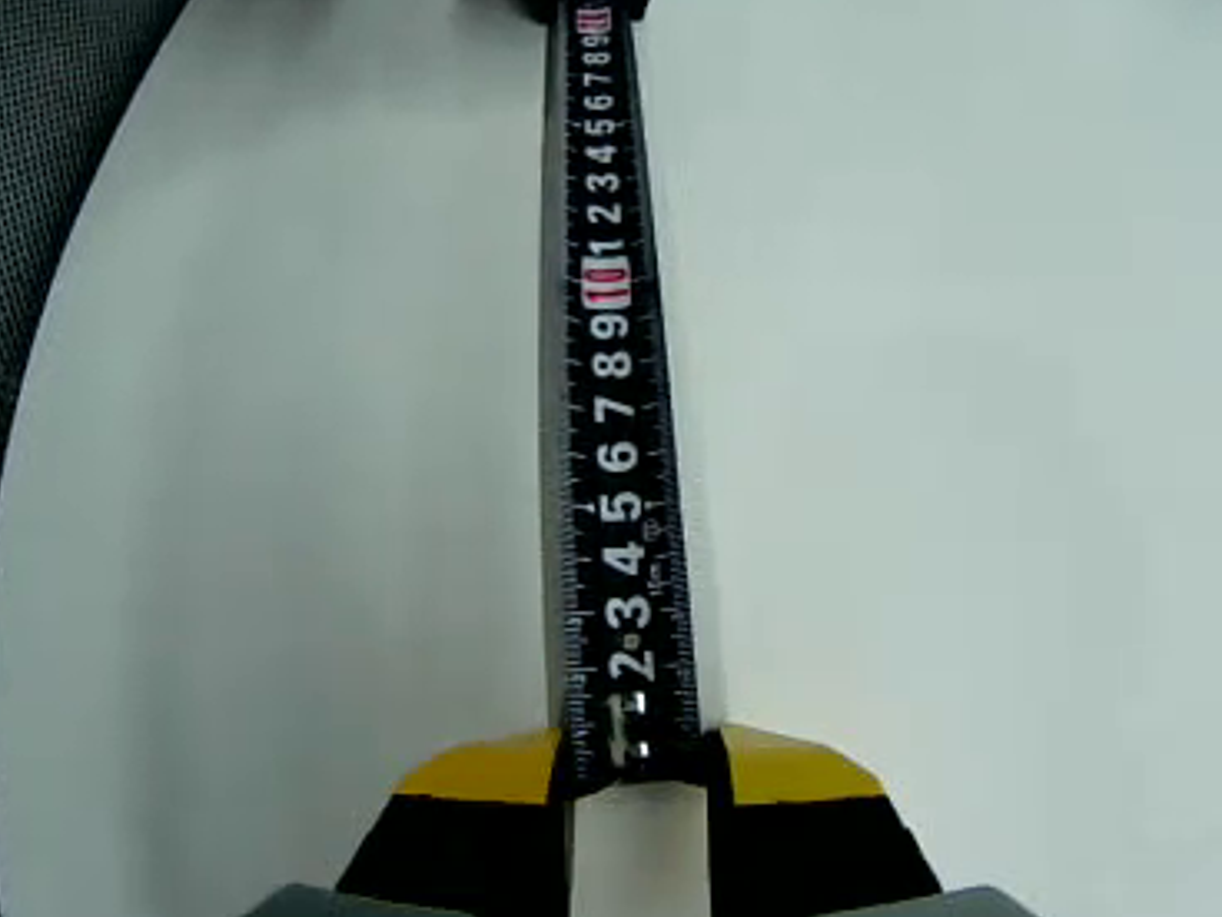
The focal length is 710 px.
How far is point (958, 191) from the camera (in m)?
0.180
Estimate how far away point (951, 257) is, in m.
0.170
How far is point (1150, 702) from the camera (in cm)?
12.3
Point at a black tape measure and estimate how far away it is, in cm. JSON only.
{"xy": [632, 699], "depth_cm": 11.3}
